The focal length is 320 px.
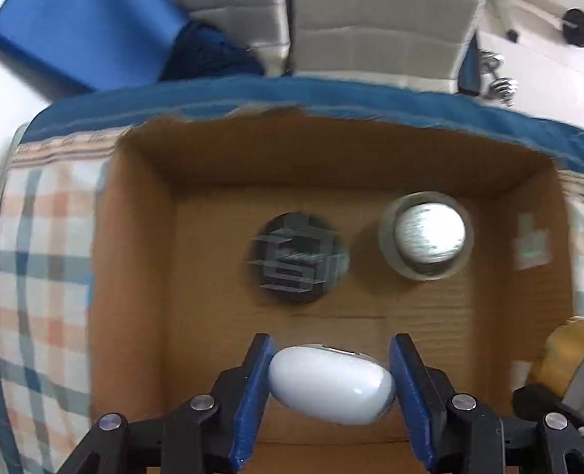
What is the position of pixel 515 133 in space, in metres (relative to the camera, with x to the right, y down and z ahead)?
(0.247, -0.123, 0.285)

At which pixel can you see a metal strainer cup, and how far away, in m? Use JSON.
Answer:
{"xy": [428, 234], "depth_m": 0.220}

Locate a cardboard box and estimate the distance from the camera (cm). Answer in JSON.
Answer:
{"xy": [130, 268], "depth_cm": 22.2}

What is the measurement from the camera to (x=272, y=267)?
249mm

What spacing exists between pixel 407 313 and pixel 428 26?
0.600 m

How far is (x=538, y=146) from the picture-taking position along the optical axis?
0.921ft

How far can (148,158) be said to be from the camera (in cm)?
23.8

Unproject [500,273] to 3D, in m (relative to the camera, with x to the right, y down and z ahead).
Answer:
(0.198, 0.033, 0.260)

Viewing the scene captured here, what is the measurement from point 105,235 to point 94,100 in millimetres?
280

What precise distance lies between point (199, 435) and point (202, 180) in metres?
0.250

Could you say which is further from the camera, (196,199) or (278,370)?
(196,199)

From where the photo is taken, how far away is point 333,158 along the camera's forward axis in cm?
23.9

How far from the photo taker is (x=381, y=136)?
0.664ft

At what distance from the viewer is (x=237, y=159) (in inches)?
9.66

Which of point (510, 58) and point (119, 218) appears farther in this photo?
point (510, 58)

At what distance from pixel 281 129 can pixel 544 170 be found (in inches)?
8.21

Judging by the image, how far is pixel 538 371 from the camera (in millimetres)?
113

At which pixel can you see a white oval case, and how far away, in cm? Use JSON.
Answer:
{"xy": [331, 391], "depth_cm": 9.6}

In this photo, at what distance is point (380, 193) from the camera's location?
28.7 centimetres

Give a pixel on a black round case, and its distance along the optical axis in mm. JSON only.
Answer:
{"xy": [300, 257], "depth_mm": 252}

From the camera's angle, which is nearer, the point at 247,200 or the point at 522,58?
the point at 247,200
